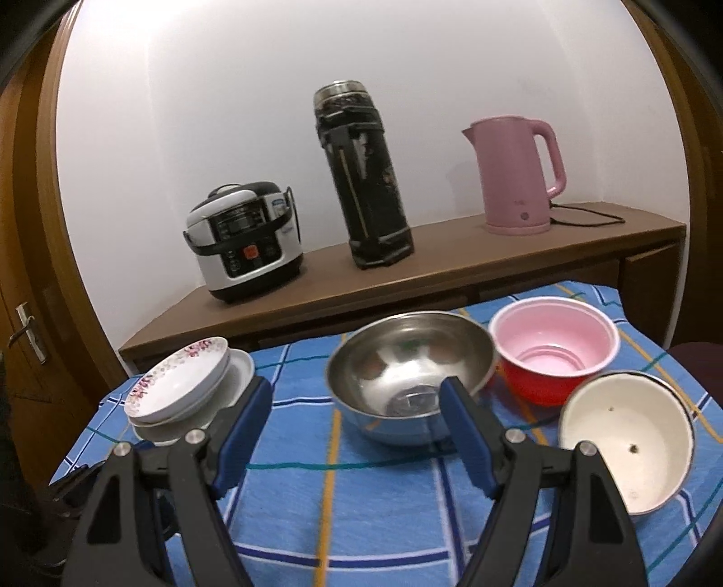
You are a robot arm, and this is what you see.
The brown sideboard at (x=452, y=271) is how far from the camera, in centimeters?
That's 36.1 cm.
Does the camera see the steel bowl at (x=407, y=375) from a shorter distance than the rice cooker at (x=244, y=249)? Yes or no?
Yes.
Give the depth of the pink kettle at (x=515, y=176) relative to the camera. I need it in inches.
15.7 in or so.
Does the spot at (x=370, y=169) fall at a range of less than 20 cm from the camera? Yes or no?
No.
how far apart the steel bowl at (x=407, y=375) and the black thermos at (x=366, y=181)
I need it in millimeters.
Best guess: 305 mm.
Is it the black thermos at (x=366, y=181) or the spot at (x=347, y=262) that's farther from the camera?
The spot at (x=347, y=262).
